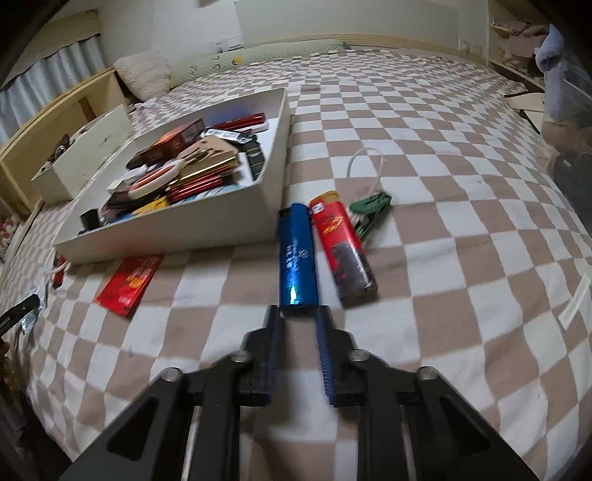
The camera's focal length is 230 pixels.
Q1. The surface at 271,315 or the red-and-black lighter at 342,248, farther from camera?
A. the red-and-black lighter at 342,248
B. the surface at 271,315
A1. A.

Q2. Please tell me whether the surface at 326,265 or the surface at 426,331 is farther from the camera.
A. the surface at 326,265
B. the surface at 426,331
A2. A.

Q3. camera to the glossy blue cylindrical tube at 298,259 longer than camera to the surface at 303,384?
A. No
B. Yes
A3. B.

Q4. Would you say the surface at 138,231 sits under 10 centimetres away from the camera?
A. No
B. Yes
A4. A.

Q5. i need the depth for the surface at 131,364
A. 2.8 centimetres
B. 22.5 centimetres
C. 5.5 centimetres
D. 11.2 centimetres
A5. D.

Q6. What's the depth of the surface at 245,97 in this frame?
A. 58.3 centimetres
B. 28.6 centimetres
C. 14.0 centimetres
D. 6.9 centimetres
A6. B.

